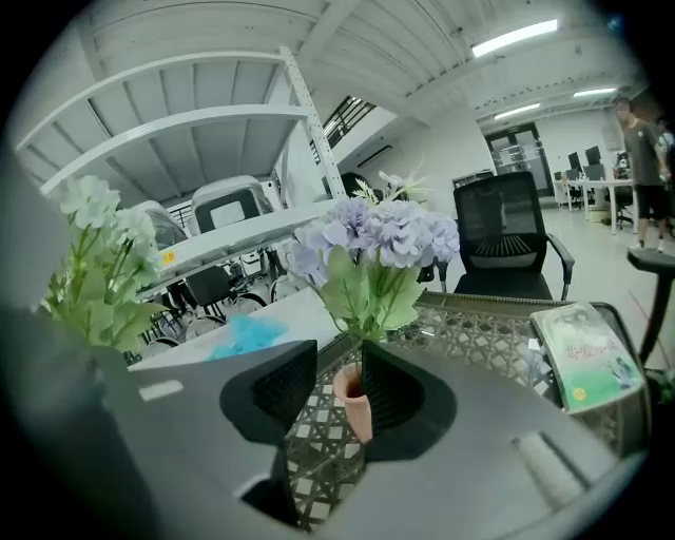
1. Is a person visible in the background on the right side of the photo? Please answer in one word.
Yes
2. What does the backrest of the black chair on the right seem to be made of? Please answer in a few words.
Black mesh fabric
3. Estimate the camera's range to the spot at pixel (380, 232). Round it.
4 inches.
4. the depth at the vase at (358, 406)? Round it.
5 inches.
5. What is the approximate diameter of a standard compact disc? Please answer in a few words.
About 12 centimetres
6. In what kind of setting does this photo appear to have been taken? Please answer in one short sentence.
It appears to be a large indoor workspace with shelving and office furniture.
